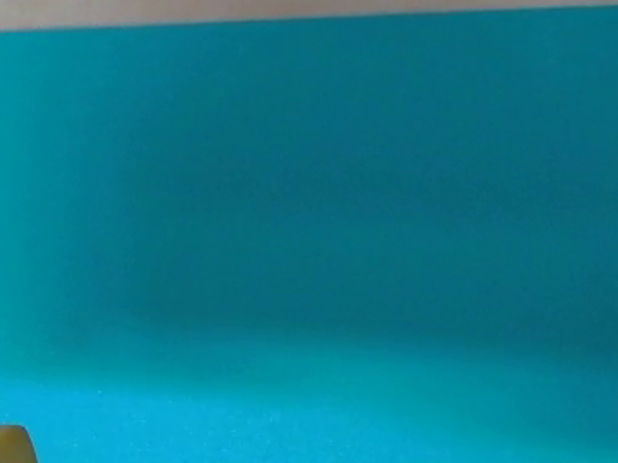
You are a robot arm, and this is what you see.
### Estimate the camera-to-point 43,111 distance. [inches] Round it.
5 inches.

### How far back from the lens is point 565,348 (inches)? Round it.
4 inches.

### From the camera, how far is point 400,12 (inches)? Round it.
4 inches.

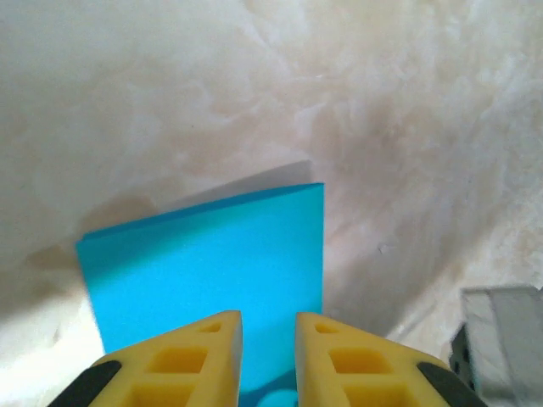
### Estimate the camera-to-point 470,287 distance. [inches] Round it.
12 inches.

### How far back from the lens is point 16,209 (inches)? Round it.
4 inches.

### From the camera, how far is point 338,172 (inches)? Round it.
7 inches.

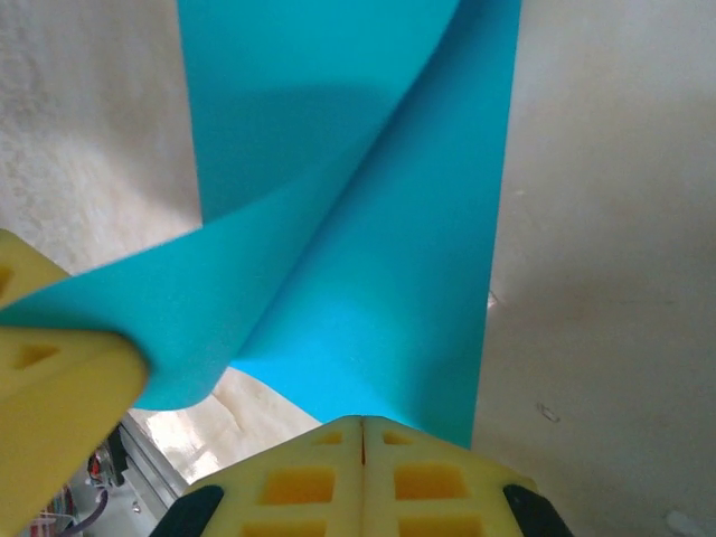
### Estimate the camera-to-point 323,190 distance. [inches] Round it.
4 inches.

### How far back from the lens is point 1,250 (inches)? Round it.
3 inches.

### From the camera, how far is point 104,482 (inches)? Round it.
15 inches.

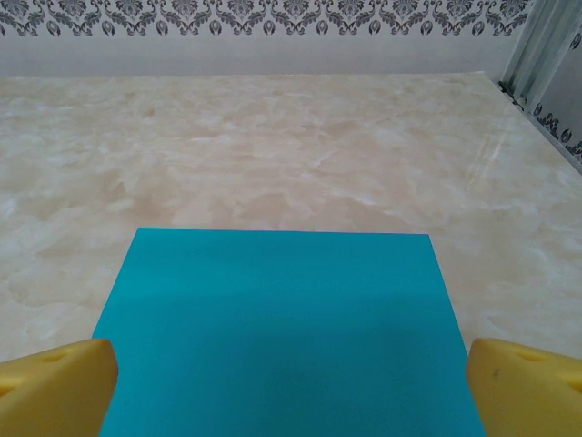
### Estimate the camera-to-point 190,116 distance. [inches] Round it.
14 inches.

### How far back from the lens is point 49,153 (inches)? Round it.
12 inches.

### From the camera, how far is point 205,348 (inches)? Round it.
7 inches.

